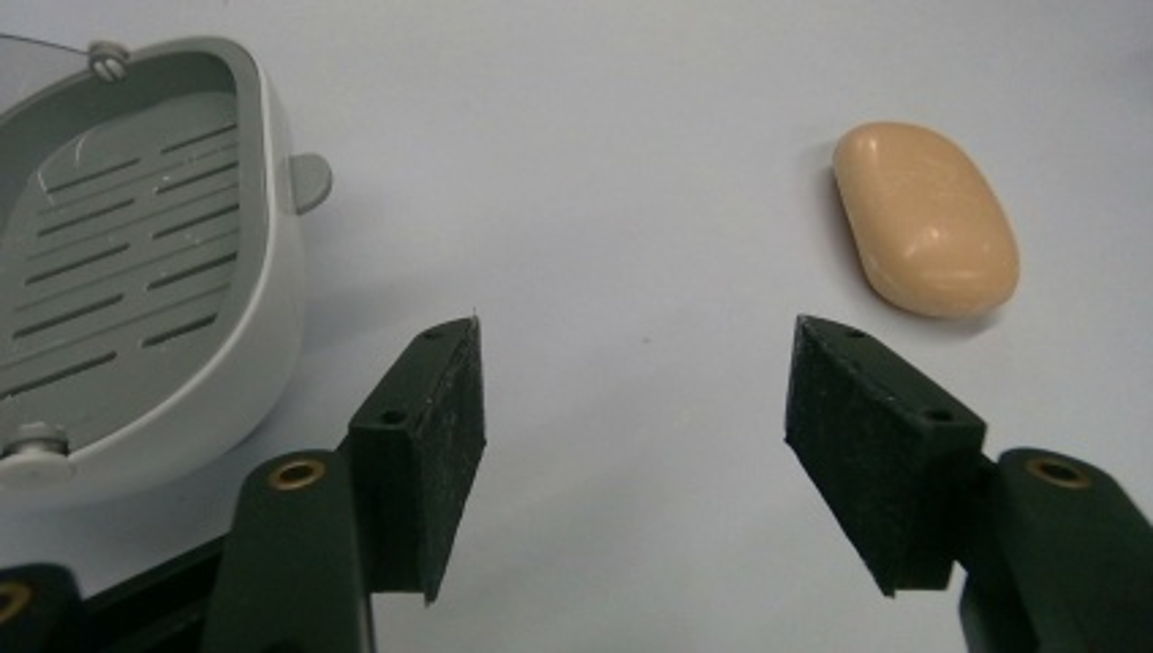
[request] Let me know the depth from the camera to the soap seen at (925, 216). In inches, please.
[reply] 8.0
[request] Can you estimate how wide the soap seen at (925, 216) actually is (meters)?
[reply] 0.054
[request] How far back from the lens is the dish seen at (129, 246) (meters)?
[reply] 0.145
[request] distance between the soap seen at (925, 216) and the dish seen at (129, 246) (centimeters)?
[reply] 23.9
